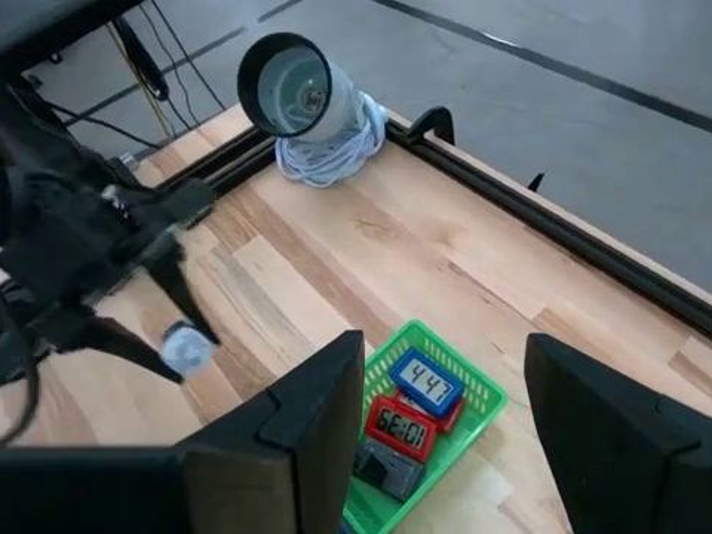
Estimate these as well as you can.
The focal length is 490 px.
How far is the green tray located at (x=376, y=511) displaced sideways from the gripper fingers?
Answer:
left 1.3 in
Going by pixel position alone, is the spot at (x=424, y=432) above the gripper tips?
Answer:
no
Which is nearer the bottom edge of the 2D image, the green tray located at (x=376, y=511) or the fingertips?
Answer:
the green tray located at (x=376, y=511)
